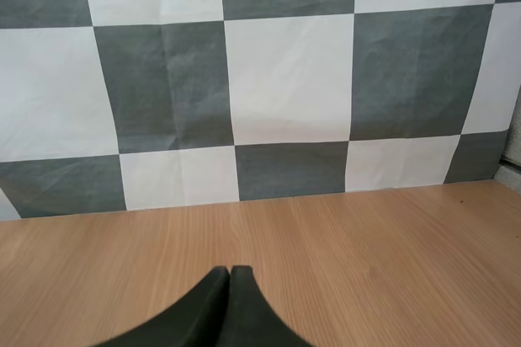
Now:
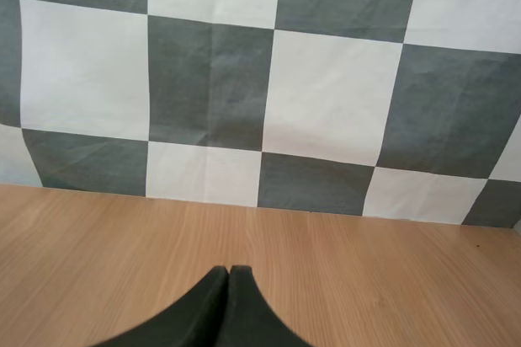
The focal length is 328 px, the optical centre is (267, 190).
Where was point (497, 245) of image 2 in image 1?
[480, 197]
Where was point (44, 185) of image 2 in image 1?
[22, 217]
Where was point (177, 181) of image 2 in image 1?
[155, 189]
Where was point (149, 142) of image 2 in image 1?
[120, 155]
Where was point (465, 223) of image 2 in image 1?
[446, 182]
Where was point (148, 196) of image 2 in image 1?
[129, 209]
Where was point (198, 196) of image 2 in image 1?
[179, 201]
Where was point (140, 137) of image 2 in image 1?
[110, 152]
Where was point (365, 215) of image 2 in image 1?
[348, 190]
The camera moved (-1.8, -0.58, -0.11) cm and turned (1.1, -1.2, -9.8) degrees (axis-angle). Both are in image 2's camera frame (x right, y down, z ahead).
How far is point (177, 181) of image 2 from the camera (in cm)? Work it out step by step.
In image 1: (155, 189)
Lens distortion: small
With the camera's turn undone = (155, 189) rotated by (-1.1, 1.2, 9.8) degrees = (164, 177)
Shift in x = 164 - 177 = -13 px
Pixels from centre = 164 - 267 = -103 px
Depth = (focal length * move right - pixels from centre * move ahead) / shift = (328 * (-1.8) - (-103) * (-0.11)) / (-13) = (-590.4 - 11.33) / (-13) = -601.73 / (-13) = 46.3 cm
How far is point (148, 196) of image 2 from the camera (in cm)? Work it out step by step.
In image 1: (129, 209)
Lens distortion: small
With the camera's turn undone = (129, 209) rotated by (-1.1, 1.2, 9.8) degrees = (135, 192)
Shift in x = 135 - 148 = -13 px
Pixels from centre = 135 - 267 = -132 px
Depth = (focal length * move right - pixels from centre * move ahead) / shift = (328 * (-1.8) - (-132) * (-0.11)) / (-13) = (-590.4 - 14.52) / (-13) = -604.92 / (-13) = 46.5 cm
